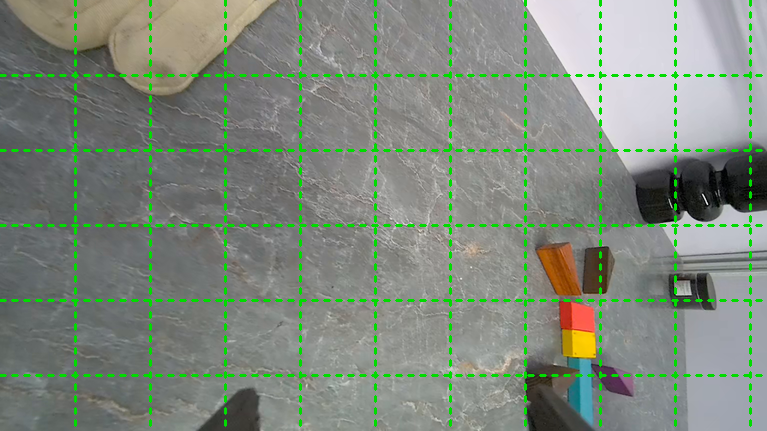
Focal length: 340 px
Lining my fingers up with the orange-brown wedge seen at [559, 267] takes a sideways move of 19.8cm to the right.
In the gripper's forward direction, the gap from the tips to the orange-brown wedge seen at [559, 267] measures 26.1cm.
